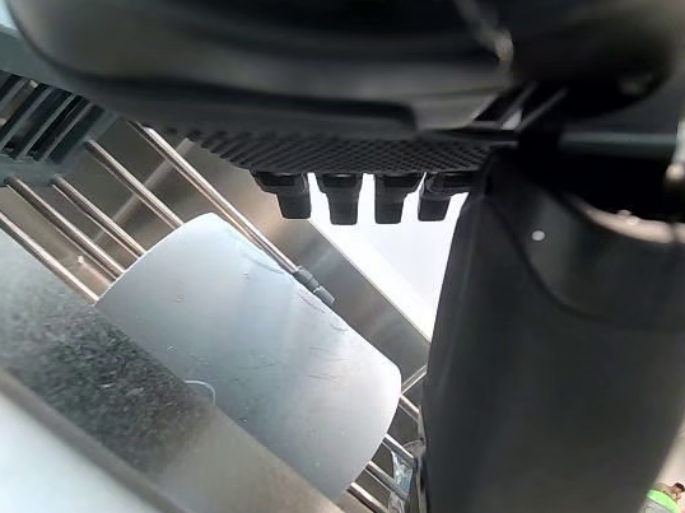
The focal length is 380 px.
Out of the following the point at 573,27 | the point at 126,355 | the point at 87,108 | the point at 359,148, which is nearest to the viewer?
the point at 573,27

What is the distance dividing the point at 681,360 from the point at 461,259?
0.03m

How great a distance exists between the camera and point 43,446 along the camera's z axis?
6.8 cm

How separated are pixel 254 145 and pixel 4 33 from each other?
150 millimetres

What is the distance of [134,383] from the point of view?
0.09 meters

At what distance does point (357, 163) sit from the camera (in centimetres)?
7.9

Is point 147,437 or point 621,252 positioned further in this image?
point 147,437

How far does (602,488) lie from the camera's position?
0.05 metres

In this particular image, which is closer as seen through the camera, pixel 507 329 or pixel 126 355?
pixel 507 329

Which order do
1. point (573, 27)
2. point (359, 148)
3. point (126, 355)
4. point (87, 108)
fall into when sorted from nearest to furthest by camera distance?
point (573, 27)
point (359, 148)
point (126, 355)
point (87, 108)

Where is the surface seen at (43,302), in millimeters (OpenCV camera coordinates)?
(-65, 10, 88)

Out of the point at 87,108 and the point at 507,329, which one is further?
the point at 87,108

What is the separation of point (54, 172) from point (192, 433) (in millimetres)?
217

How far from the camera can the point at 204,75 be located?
47 millimetres

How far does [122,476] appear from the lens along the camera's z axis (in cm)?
7.3

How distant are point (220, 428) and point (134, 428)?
0.02 meters

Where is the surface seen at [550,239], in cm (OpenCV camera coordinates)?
(2.6, -0.2, 4.5)

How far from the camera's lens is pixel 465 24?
0.04 meters

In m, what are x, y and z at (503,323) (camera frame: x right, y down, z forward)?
(0.023, 0.010, 0.052)

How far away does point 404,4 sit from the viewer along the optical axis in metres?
0.04

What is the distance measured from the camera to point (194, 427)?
3.62 inches

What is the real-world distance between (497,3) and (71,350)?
0.320ft
